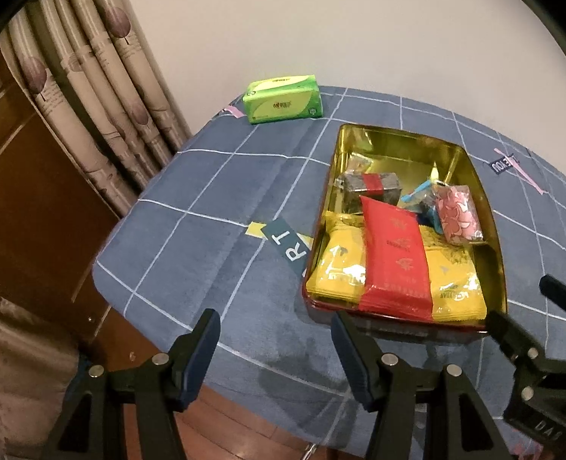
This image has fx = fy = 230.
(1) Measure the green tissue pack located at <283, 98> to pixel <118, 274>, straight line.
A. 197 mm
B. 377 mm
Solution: B.
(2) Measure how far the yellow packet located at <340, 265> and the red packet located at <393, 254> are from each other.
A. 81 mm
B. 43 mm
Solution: B.
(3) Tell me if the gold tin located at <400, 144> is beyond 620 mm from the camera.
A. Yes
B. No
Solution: B.
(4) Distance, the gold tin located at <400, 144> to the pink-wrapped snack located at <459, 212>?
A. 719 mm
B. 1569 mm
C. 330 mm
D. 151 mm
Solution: D.
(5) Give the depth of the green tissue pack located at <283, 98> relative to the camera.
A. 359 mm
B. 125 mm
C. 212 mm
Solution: A.
